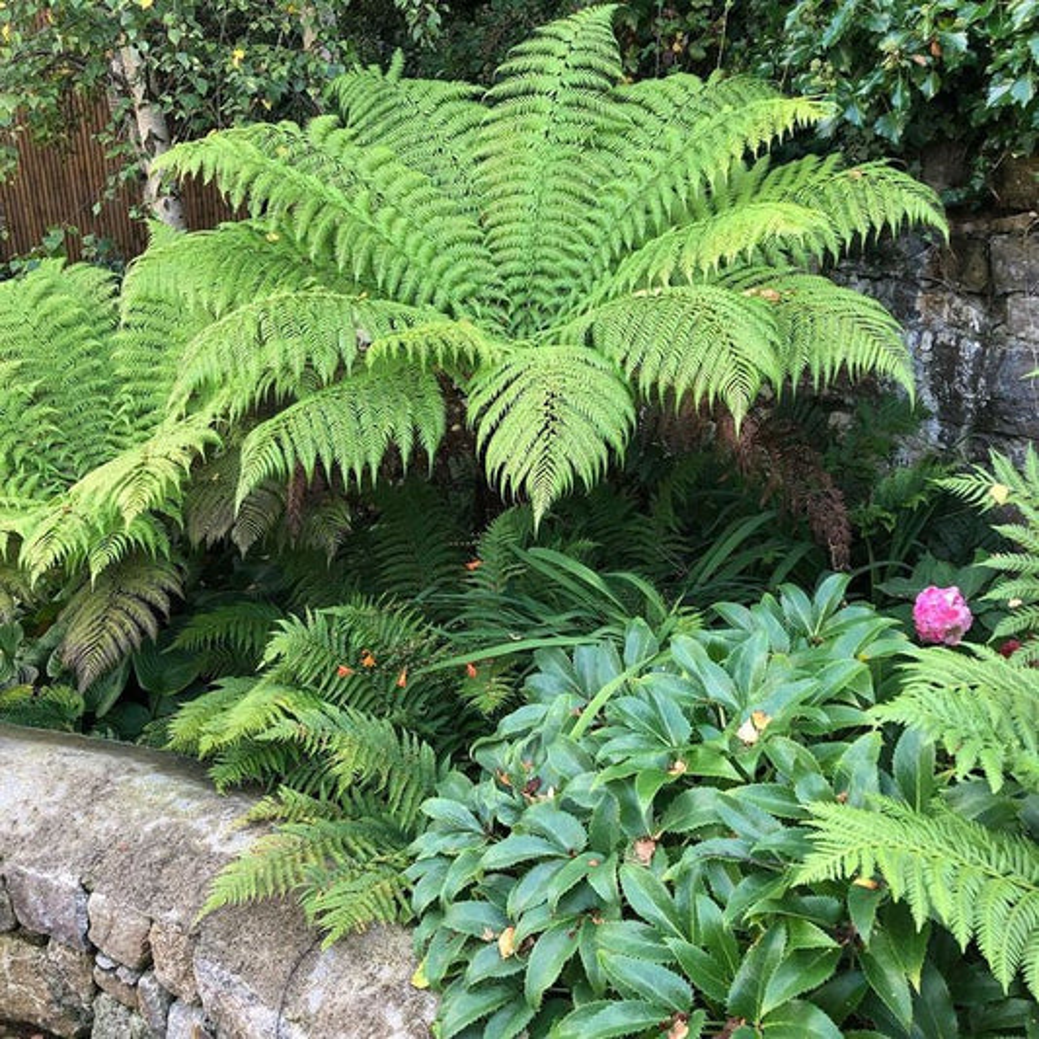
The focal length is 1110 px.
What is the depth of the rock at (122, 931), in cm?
207.0
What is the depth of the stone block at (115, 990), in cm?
214.6
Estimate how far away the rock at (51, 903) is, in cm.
218.4
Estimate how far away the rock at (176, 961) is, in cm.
196.2
